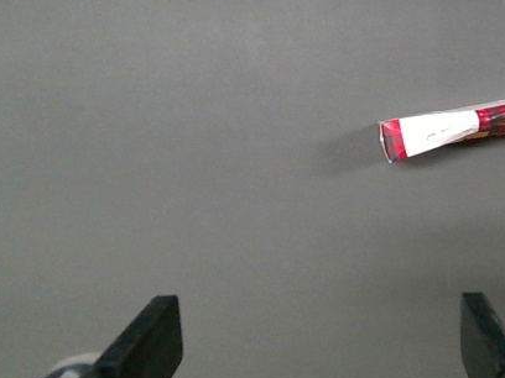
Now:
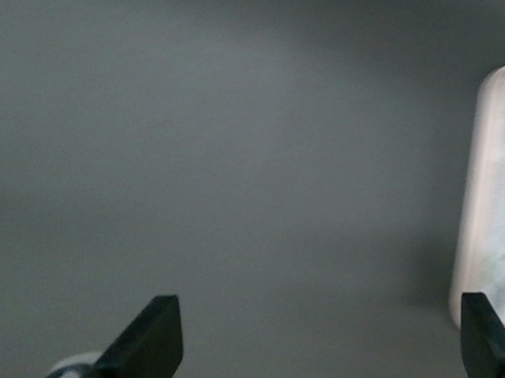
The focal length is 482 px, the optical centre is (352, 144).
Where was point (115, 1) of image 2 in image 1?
out of view
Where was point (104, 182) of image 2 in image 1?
[318, 88]
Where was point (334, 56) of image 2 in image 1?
out of view
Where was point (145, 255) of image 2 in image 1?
[368, 135]
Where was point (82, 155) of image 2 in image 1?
[294, 72]
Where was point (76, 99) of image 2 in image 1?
[275, 31]
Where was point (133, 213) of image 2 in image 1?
[348, 105]
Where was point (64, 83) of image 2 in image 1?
[262, 21]
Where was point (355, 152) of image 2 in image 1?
out of view
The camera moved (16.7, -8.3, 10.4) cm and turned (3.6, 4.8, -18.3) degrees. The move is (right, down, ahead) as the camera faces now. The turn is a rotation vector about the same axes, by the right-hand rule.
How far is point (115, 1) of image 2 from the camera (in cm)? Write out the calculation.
Same point in image 1: out of view, so can't triangulate
Depth ~ 45.4 cm
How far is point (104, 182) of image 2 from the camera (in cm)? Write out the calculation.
Same point in image 1: (318, 88)
Lens distortion: small
Corrected for the turn = (318, 88) rotated by (-3.6, -4.8, 18.3) degrees = (293, 103)
Parallax in x = 293 - 104 = 189 px
Pixels from centre = 293 - 352 = -59 px
Depth = (focal length * move right - pixels from centre * move ahead) / parallax = (482 * 16.7 - (-59) * 10.4) / 189 = (8049.4 - (-613.6)) / 189 = 8663 / 189 = 45.8 cm
